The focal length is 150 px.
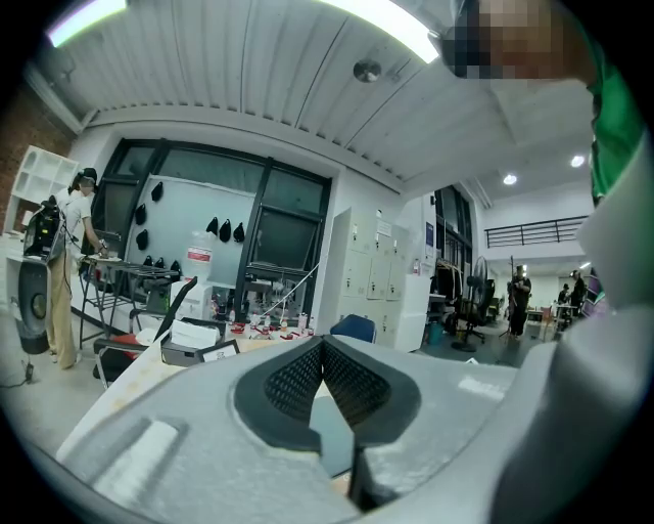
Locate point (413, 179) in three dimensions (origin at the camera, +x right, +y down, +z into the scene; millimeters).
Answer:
(1516, -1345, 2227)

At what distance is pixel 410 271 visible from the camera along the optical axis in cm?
190.7

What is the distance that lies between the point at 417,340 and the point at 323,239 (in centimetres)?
190.1

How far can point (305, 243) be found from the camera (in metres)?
2.222

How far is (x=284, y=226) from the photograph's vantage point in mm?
2097

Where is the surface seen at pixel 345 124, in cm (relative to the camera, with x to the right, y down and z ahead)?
(27.5, -165.8, 153.3)

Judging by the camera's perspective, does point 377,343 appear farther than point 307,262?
No

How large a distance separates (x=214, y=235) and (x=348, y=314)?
148.7 cm

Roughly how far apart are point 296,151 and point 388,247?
5.507ft

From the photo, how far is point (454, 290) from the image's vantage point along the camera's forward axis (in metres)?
2.590

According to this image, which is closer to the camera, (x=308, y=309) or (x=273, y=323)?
(x=273, y=323)

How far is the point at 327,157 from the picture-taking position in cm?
190.6

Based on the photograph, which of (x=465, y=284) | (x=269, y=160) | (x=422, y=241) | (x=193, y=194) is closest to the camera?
(x=193, y=194)

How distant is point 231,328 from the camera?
131.6 cm

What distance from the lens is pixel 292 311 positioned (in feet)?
7.126

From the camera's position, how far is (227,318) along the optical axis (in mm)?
1526

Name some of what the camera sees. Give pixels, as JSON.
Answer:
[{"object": "notebook", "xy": [333, 435]}]

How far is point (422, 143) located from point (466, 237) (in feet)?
15.706
